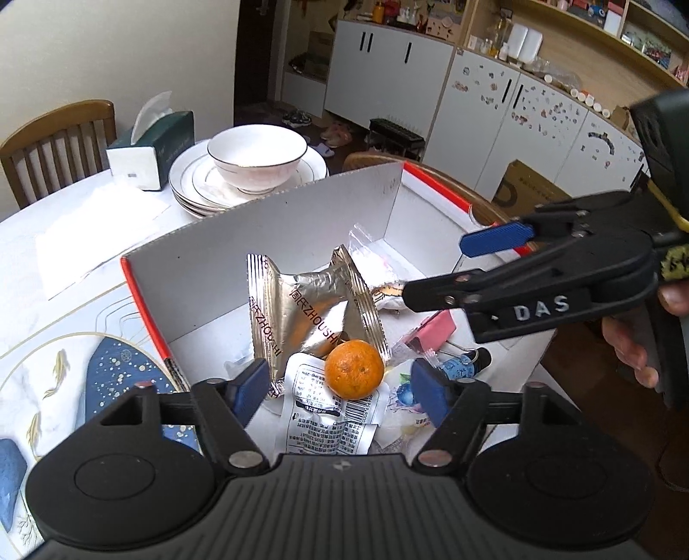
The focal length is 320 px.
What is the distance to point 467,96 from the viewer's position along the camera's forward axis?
150.1cm

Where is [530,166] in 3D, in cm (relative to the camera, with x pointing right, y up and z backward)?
(101.0, 65.0, -142.7)

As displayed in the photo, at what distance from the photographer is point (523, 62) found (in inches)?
51.43

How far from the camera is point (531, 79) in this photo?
118.5 cm

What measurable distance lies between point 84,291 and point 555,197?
5.838 feet

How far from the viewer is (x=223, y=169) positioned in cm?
31.5

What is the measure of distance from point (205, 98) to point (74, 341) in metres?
1.134

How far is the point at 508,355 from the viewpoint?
0.286 metres

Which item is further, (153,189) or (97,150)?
(97,150)

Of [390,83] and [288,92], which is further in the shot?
[288,92]

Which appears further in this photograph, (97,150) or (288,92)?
(288,92)

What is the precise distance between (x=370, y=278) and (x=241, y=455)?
0.234 meters

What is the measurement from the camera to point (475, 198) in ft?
1.505

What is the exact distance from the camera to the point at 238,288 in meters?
0.274

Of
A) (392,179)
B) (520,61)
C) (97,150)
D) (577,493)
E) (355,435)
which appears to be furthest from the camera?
(520,61)

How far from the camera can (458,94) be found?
1.532m

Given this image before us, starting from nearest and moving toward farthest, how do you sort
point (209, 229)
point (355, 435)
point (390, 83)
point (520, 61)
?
point (355, 435) → point (209, 229) → point (520, 61) → point (390, 83)

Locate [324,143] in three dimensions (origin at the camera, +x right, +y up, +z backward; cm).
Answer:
(-12.5, 106.6, -223.1)

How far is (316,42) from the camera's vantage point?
207.4cm

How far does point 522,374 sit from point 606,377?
1730 mm

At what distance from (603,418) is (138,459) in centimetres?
175.7

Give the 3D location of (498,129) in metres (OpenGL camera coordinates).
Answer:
(0.861, 0.862, -1.464)

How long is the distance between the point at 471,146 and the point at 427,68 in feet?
1.841
